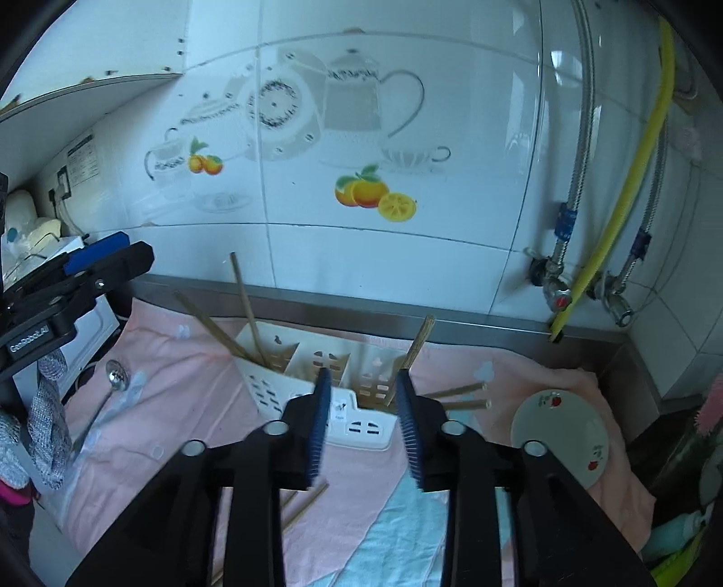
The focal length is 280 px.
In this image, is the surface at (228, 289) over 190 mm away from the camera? Yes.
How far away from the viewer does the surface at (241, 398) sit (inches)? 15.3
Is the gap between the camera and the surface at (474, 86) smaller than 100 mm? No.
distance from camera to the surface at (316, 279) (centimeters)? 40.4
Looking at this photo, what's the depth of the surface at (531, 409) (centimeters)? 35.3
